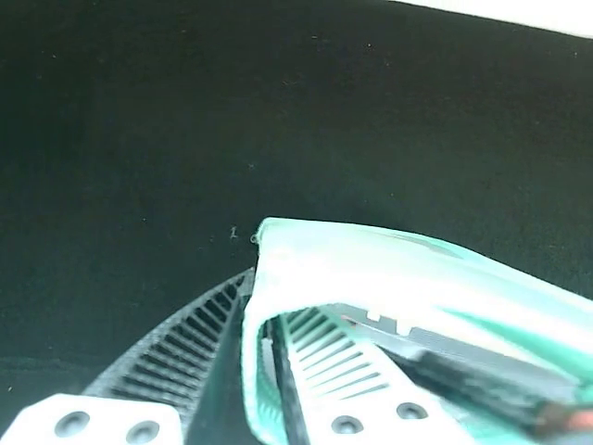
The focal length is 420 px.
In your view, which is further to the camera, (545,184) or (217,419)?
(545,184)

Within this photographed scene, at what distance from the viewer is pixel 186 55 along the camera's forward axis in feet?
0.814

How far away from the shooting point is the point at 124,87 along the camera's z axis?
24.6cm

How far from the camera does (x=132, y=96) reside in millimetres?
246

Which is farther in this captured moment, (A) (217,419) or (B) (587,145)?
(B) (587,145)

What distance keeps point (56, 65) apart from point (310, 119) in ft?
0.498

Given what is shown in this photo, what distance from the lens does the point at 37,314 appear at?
241 mm

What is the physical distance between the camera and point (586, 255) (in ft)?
0.848

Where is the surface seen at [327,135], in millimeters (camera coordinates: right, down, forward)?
(19, -50, 252)

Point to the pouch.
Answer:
(397, 269)

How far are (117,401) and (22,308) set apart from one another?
0.684 feet

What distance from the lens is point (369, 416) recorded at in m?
0.075

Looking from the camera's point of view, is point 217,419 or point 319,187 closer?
point 217,419

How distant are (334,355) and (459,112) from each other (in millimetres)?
208

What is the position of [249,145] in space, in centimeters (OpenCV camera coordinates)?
(-2.8, -4.4, 24.9)

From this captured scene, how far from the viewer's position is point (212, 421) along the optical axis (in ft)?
0.305

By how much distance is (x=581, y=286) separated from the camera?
10.17 inches

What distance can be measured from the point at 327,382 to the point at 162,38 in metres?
0.229
